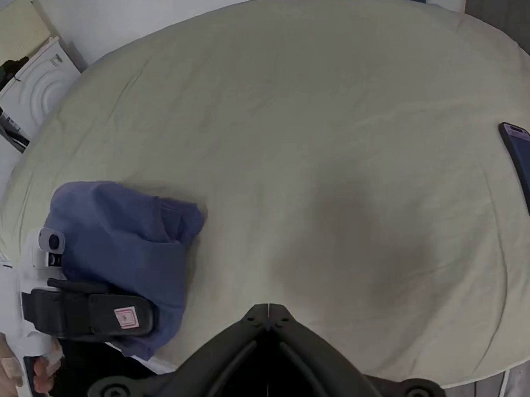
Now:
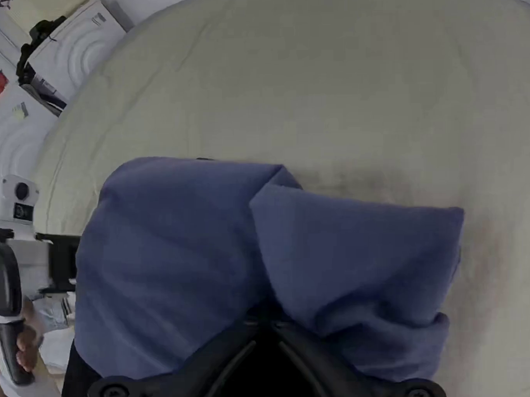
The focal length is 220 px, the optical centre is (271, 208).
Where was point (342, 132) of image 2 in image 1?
[168, 159]
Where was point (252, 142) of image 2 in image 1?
[129, 171]
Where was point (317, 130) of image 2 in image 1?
[157, 160]
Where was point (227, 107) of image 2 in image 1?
[123, 151]
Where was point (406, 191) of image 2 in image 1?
[188, 185]
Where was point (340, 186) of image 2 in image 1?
[159, 188]
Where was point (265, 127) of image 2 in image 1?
[137, 162]
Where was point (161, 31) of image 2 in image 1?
[103, 81]
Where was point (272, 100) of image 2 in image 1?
[143, 145]
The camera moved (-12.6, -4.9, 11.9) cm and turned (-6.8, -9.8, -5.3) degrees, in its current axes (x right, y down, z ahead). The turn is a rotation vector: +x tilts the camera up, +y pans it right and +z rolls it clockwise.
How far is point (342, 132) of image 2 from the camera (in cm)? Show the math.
Match in image 1: (168, 159)
Lens distortion: too large to triangulate
Depth by eye: about 14.2 cm
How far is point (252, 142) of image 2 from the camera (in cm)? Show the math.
Match in image 1: (129, 171)
Lens distortion: too large to triangulate
Depth by eye: about 16.1 cm
